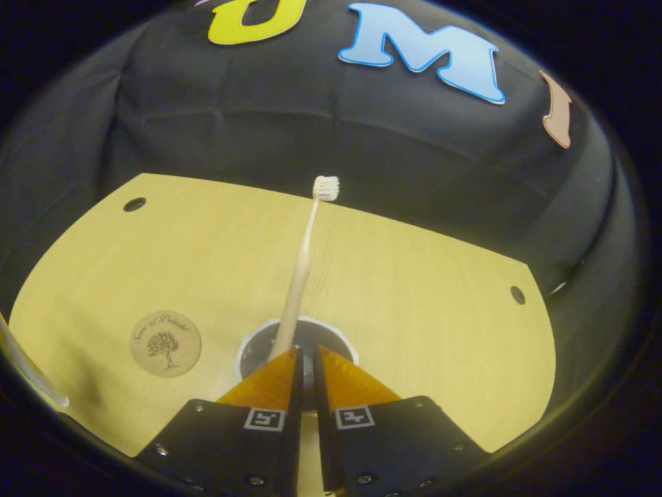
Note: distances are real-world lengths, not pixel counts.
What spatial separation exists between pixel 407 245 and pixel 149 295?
1.394ft

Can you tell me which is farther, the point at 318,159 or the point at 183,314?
the point at 318,159

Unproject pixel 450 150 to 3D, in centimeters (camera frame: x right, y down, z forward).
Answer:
(24.8, -22.3, 36.2)

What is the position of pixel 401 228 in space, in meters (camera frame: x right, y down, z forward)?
(0.145, -0.046, 0.437)

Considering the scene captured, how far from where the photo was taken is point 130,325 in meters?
0.166

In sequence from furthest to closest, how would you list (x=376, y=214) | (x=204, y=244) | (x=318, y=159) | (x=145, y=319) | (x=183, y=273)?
(x=376, y=214) > (x=318, y=159) > (x=204, y=244) > (x=183, y=273) > (x=145, y=319)

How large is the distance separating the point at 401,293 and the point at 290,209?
261 mm

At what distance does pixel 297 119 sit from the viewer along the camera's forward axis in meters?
0.378

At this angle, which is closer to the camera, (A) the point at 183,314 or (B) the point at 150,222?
(A) the point at 183,314

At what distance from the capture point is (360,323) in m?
0.253

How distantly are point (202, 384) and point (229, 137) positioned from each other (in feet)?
1.731

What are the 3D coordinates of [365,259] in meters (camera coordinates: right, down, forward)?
(0.054, 0.019, 0.344)

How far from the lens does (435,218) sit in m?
0.469

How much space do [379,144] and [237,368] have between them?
450 mm

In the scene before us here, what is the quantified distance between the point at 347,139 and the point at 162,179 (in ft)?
1.530

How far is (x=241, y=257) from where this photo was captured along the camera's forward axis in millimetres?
296

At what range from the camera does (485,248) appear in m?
0.496

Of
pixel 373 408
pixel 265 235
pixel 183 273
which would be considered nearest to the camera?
pixel 373 408

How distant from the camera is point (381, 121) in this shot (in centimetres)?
35.5

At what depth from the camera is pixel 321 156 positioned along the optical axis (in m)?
0.425

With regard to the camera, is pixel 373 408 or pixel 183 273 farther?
pixel 183 273

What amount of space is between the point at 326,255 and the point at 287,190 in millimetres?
240

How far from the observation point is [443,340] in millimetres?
250
